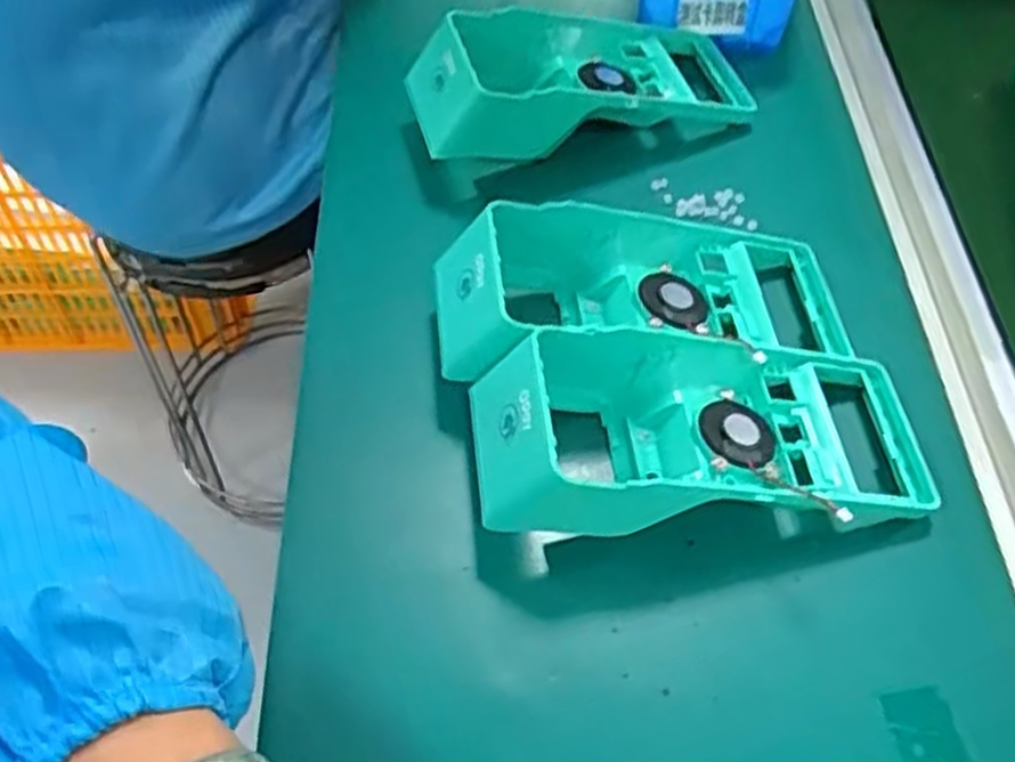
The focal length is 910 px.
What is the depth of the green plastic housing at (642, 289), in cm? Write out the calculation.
Edges: (435, 295), (820, 269)
True size ≈ 18.3 cm
Apparent size = √((820 − 435)² + (295 − 269)²) = 386 px
Distance = focal length × true size / apparent size = 910 × 18.3 / 386 = 43.1 cm
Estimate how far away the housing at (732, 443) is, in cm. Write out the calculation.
Edges: (472, 434), (915, 434)
True size ≈ 19.0 cm
Apparent size = 915 − 472 = 443 px
Distance = focal length × true size / apparent size = 910 × 19.0 / 443 = 39.0 cm
